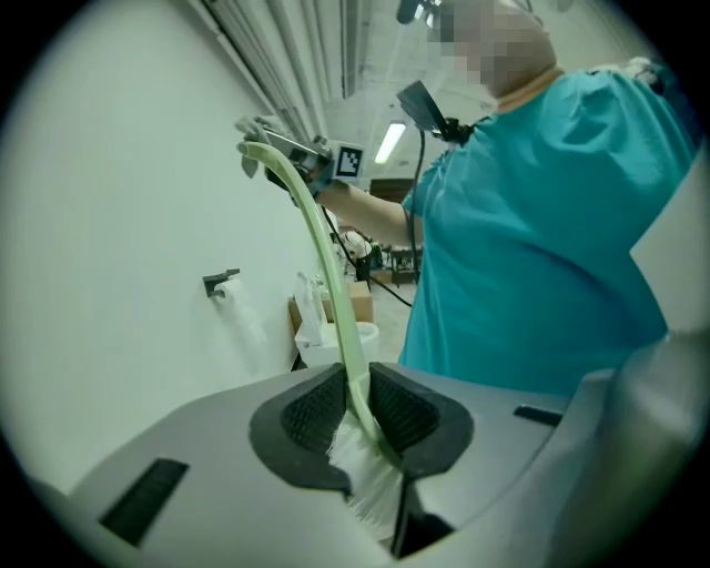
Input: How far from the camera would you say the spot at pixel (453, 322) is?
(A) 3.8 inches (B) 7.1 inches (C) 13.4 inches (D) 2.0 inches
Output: B
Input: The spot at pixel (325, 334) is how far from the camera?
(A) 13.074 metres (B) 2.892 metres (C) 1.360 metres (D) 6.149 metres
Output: C
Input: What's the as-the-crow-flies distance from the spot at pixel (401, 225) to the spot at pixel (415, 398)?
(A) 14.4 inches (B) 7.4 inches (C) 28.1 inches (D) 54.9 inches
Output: A
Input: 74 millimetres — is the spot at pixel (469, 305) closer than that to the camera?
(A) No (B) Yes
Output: A
